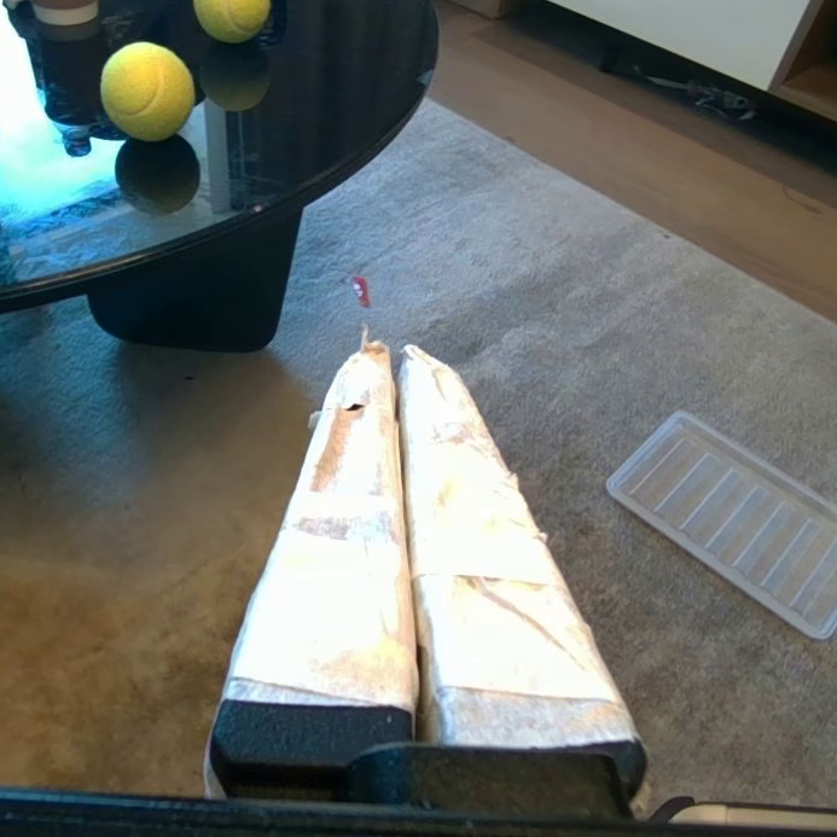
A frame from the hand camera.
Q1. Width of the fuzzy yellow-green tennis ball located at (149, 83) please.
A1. ~2.5 inches

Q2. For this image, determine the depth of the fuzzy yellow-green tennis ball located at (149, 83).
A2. ~21.1 inches

